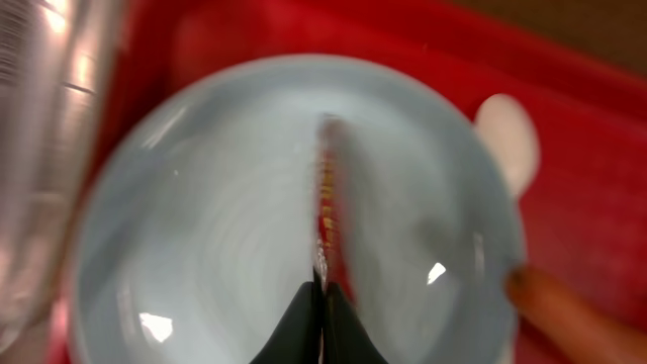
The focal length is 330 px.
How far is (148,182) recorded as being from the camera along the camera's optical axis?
0.427 ft

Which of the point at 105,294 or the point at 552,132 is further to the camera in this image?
the point at 552,132

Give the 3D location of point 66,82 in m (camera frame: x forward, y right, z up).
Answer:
(0.117, -0.093, 0.036)

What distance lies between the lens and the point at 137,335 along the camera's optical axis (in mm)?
137

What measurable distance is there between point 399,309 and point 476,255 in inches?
1.74

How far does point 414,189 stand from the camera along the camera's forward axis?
14.9 centimetres

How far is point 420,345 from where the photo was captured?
0.156 metres

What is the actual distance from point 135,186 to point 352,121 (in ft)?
0.301

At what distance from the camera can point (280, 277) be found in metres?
0.147

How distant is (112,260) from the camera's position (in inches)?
5.15

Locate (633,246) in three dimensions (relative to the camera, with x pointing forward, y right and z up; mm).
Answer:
(176, 168, -34)

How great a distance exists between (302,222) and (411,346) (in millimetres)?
81

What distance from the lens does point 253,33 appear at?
13.5 cm

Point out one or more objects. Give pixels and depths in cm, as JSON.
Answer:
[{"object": "plate", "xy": [202, 233], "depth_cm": 13.9}, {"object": "wrapper", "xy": [326, 202], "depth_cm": 14.5}]

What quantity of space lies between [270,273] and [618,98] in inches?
7.46

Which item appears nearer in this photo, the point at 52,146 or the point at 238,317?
the point at 52,146

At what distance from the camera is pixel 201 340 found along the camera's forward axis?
144mm

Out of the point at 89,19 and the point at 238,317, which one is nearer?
the point at 89,19
